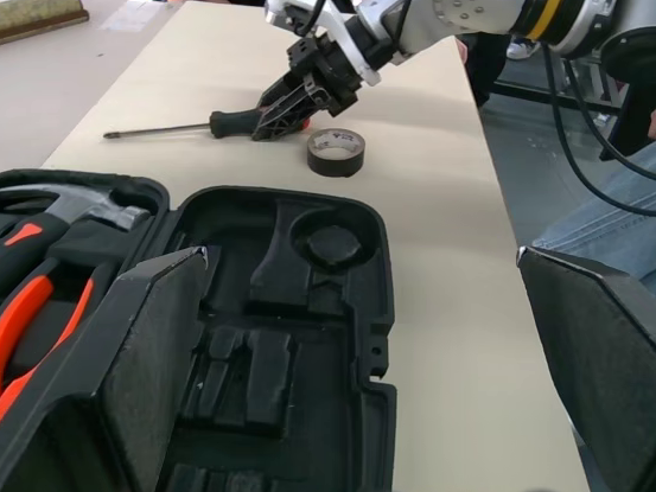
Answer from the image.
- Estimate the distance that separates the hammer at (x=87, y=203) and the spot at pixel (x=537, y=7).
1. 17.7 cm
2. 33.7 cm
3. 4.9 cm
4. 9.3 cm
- 2. 33.7 cm
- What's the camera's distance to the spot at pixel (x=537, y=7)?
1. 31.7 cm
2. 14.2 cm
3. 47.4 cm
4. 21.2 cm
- 1. 31.7 cm
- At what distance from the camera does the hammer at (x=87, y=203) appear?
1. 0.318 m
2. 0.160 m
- 1. 0.318 m
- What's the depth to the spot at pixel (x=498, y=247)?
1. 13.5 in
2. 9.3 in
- 1. 13.5 in
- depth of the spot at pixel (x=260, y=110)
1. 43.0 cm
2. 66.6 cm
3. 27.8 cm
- 1. 43.0 cm
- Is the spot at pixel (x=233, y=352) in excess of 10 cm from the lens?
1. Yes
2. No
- 1. Yes
